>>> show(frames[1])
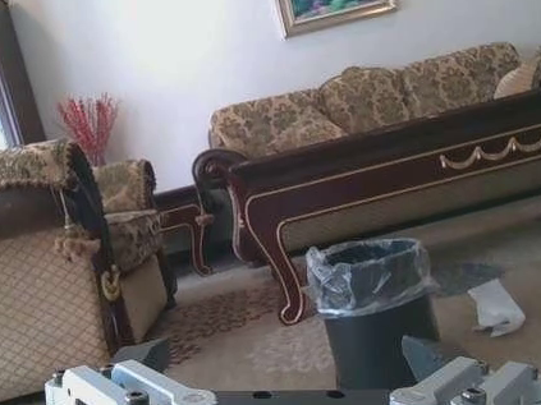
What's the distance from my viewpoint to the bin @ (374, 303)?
Roughly 0.88 m
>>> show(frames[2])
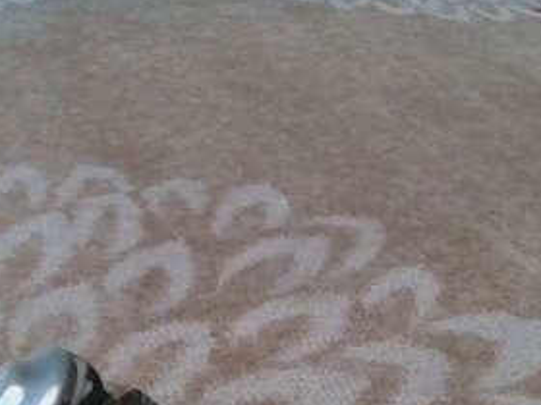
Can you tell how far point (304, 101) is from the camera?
Roughly 0.51 m
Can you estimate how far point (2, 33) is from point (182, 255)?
Roughly 0.34 m
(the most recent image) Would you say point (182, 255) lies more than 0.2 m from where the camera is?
Yes
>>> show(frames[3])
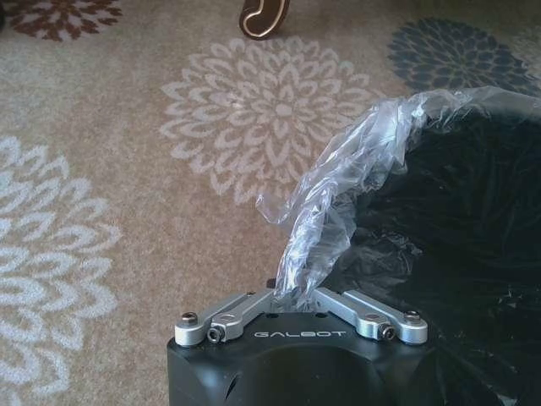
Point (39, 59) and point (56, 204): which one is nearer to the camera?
Point (56, 204)
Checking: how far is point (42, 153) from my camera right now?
Roughly 0.52 m
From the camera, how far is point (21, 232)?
Roughly 0.46 m
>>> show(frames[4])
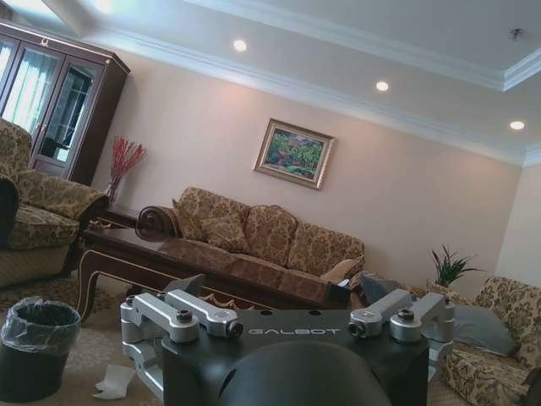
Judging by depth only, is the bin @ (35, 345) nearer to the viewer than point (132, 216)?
Yes
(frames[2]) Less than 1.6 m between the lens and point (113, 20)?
Yes
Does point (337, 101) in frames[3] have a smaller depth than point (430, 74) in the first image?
Yes
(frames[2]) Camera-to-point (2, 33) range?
Roughly 0.59 m
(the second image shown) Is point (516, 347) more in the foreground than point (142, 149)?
Yes
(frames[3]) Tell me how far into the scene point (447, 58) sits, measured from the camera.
Roughly 0.79 m
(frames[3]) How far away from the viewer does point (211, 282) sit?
Roughly 0.47 m
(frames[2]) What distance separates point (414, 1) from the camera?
Roughly 0.72 m
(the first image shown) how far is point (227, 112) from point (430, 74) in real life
Roughly 1.31 m
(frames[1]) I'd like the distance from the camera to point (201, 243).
Roughly 2.69 m
